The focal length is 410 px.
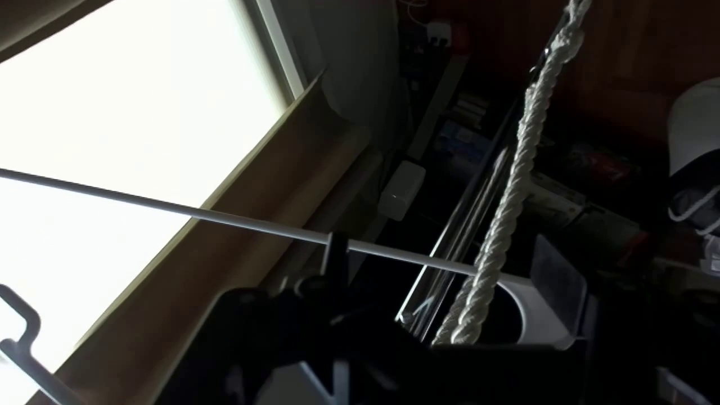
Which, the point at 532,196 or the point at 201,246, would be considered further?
the point at 532,196

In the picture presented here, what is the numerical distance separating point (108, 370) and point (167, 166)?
42.5cm

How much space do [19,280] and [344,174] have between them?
2.614 feet

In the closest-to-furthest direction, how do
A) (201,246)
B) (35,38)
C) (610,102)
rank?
(35,38) < (201,246) < (610,102)

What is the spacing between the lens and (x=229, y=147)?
1.036 meters

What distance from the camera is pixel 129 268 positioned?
2.838 feet

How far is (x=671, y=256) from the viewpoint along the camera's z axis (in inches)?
74.07

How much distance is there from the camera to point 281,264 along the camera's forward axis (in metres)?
1.084

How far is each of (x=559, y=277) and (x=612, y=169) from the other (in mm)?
1772

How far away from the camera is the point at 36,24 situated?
1.695 feet

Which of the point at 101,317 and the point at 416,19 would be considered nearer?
the point at 101,317

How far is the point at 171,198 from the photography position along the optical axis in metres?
0.921

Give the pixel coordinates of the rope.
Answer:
[514, 192]

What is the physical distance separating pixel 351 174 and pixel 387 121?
2.119ft

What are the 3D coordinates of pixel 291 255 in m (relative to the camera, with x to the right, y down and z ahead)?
(-0.191, 0.138, 1.102)

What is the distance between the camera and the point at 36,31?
0.531 meters

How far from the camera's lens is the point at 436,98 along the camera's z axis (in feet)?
5.772

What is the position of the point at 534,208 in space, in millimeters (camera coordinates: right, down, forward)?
(673, 17, 1625)
